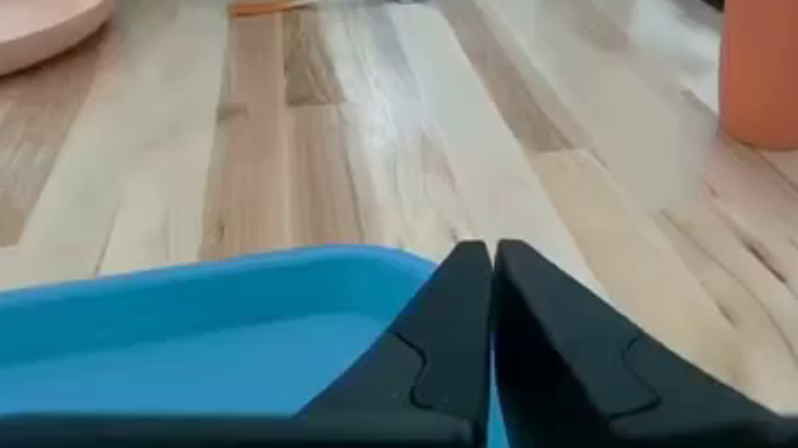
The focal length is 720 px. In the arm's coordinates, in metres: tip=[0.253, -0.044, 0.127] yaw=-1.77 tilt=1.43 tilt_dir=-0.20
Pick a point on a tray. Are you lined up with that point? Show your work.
Tray: pixel (220, 338)
Going straight down, the gripper lands: below the image
Gap right in the image ≈ -0.093 m
Gap up in the image ≈ 0.133 m
Image right, in the arm's axes = (cos(yaw), sin(yaw)) = (cos(-1.77), sin(-1.77)) = (-0.198, -0.980)
Image up, in the arm's axes = (-sin(yaw), cos(yaw)) = (0.980, -0.198)
Move = gap right · image right + gap up · image up = -0.093 · (-0.198, -0.980) + 0.133 · (0.980, -0.198) = (0.149, 0.065) m
Goal = tip + move = (0.253, -0.044) + (0.149, 0.065) = (0.402, 0.021) m
Length of the move = √(0.149² + 0.065²) = 0.163 m
Lined up (within 0.02 m)? 0.163 ≥ 0.02, so no
